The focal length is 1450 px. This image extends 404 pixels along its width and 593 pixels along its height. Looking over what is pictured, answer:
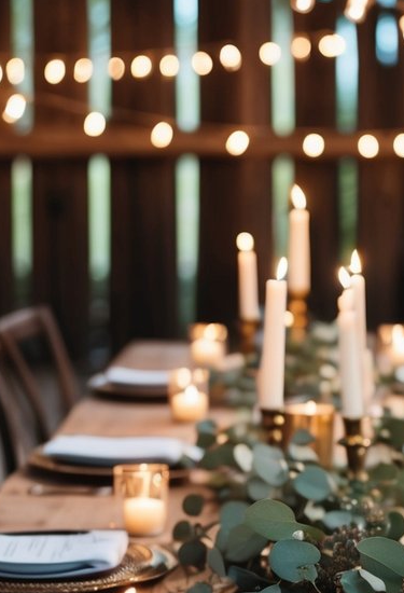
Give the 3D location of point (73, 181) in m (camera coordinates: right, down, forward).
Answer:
(-0.72, -0.64, 8.30)

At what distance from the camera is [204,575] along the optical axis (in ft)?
6.68

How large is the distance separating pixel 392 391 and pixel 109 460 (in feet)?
2.33

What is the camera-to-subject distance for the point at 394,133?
8.19m

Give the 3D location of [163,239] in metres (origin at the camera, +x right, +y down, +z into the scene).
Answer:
(-0.22, -0.32, 8.35)

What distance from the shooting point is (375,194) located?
8.19 meters

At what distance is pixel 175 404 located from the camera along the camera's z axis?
334 centimetres

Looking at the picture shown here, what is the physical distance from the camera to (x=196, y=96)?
840 cm

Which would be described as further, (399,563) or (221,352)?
(221,352)

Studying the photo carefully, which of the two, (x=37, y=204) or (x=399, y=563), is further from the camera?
(x=37, y=204)

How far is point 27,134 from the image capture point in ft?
26.5

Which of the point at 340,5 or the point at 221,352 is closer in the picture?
the point at 221,352

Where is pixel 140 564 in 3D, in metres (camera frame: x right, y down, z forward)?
(-0.09, 0.38, 2.03)

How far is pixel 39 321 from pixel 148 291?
152 inches

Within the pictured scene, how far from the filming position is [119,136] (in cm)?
804

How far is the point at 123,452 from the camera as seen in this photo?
283 centimetres

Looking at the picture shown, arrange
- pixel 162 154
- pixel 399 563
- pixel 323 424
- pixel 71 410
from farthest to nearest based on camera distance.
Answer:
pixel 162 154 > pixel 71 410 > pixel 323 424 > pixel 399 563

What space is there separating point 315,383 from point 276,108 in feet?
18.0

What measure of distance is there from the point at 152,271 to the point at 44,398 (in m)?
1.31

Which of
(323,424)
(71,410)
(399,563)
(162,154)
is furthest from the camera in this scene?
(162,154)

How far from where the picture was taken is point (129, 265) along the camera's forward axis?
8380 mm

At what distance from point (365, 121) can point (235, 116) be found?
739mm

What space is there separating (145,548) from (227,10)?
21.3ft
